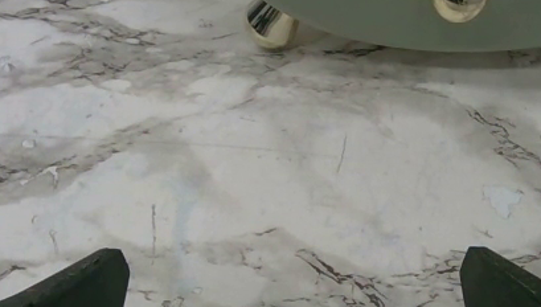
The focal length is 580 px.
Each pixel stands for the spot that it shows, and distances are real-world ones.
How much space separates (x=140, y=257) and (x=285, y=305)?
5.9 centimetres

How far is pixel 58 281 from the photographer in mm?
120

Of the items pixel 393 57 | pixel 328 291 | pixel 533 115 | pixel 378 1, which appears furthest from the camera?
pixel 393 57

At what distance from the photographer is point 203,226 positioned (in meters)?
0.228

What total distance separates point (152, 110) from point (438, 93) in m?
0.131

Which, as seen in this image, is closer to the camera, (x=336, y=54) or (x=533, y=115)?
(x=533, y=115)

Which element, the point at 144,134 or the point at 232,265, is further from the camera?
the point at 144,134

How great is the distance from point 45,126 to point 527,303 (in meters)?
0.222

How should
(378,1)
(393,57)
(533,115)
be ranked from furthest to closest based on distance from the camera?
1. (393,57)
2. (533,115)
3. (378,1)

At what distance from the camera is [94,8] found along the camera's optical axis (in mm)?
306

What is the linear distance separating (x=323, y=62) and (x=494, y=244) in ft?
0.383

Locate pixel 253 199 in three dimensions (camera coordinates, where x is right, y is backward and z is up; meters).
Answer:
(-0.007, -0.234, -0.019)

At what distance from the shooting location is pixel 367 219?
226 millimetres

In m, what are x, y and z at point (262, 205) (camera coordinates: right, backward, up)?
(-0.003, -0.233, -0.021)

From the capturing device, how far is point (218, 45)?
287 millimetres

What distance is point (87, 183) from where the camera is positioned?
0.243 meters

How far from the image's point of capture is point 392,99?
261 millimetres

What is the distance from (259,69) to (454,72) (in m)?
0.093

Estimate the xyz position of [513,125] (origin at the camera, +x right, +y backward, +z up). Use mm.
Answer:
(109, -250, 13)

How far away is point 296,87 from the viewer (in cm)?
26.8

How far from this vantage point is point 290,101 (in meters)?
0.264

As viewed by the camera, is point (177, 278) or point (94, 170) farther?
point (94, 170)
